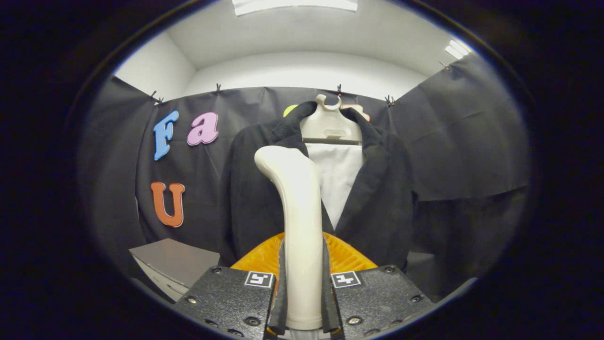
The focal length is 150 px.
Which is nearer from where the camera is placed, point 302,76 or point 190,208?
point 190,208

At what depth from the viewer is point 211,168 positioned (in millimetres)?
664

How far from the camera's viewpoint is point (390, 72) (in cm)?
101.8

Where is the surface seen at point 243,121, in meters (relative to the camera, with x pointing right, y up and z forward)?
(-0.341, 0.317, 0.736)

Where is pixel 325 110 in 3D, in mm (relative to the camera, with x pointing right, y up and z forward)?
(45, 162, 321)

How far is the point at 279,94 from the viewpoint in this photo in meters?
0.794

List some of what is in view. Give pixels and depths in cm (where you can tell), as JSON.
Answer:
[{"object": "pale hanger", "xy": [330, 123]}, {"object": "garment steamer", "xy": [302, 226], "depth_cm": 10.7}]

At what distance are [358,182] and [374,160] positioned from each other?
0.178 feet

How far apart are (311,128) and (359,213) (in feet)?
0.682

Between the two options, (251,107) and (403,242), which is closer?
(403,242)

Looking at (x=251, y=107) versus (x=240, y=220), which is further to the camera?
(x=251, y=107)

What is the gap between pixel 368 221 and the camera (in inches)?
9.19

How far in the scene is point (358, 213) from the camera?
9.08 inches

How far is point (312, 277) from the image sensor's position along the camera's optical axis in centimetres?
7.8

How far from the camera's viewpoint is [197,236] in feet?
1.919

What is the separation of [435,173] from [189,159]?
4.144 feet

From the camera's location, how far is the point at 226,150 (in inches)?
27.29

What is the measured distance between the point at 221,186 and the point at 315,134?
0.222 meters
